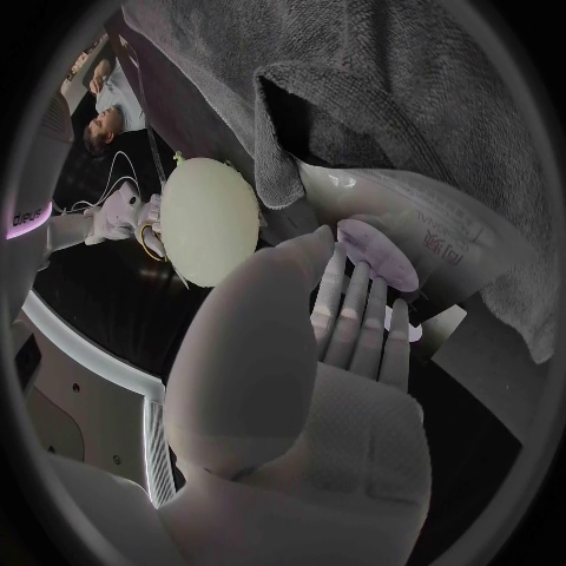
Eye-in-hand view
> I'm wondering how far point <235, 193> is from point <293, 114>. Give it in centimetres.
14.8 centimetres
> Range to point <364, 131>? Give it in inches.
2.4 inches
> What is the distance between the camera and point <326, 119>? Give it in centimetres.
7.0 centimetres
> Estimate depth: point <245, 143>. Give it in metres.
0.139 metres
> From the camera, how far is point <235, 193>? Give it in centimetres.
20.7 centimetres
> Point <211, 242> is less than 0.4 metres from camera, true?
yep
